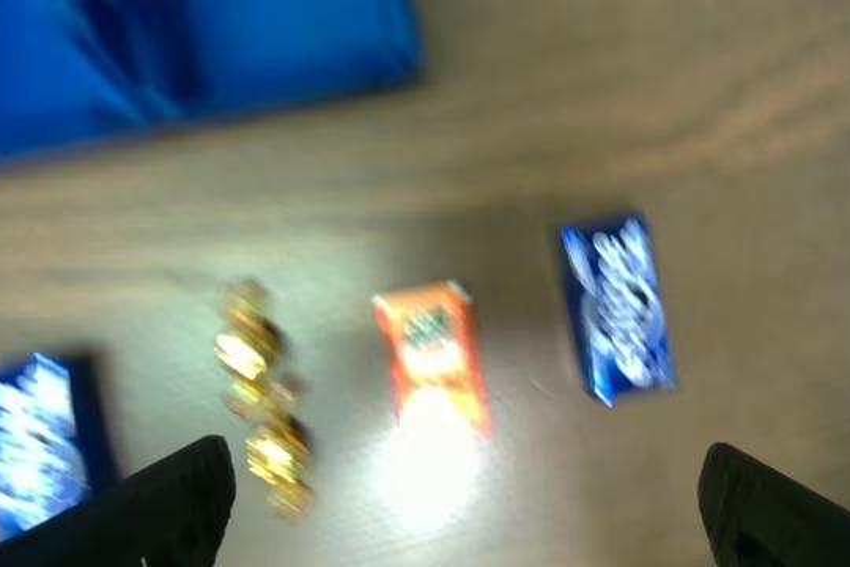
finger-to-blue pack seen at (619, 307) gap ... 13 cm
range to the orange pack seen at (430, 355) from gripper tips ... 12 cm
